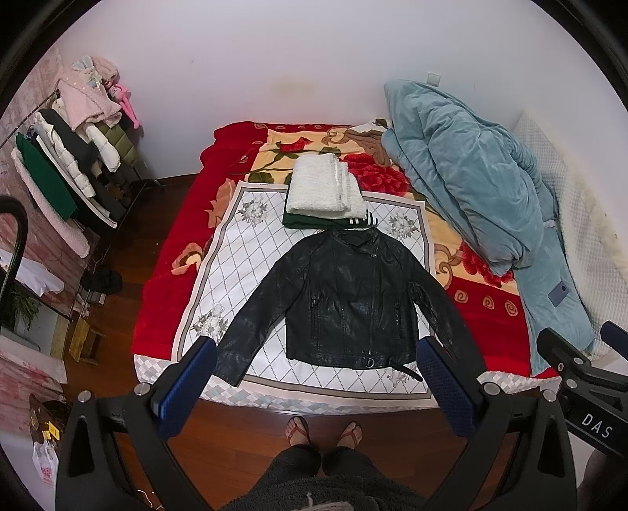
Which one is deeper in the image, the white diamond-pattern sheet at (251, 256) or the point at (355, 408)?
white diamond-pattern sheet at (251, 256)
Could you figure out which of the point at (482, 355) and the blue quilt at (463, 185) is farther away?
blue quilt at (463, 185)
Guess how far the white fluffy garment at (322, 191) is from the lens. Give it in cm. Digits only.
82.1
